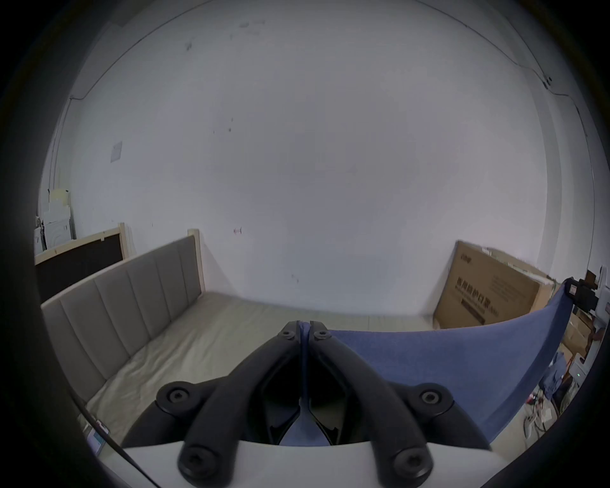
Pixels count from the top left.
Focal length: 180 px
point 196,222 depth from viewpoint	95 centimetres
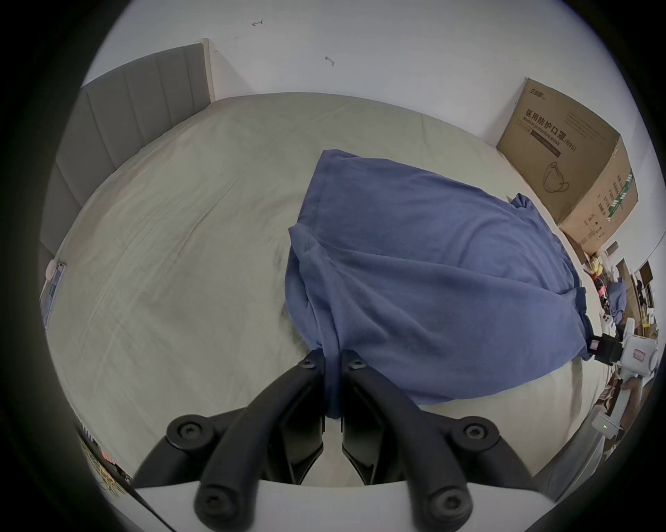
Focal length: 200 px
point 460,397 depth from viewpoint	13 centimetres
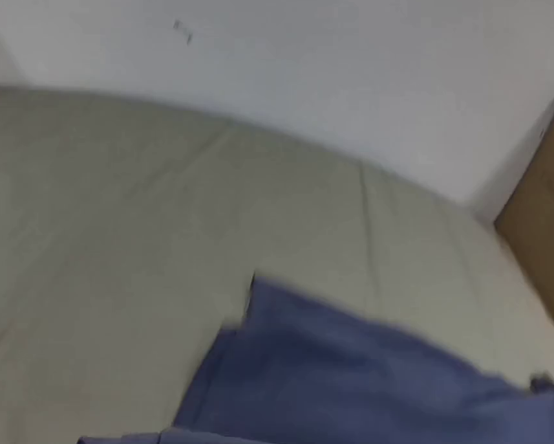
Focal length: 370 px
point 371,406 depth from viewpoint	28 centimetres
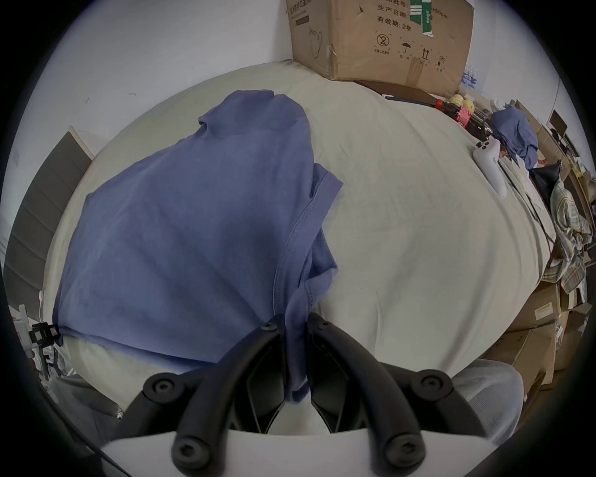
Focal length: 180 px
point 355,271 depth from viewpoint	13 centimetres
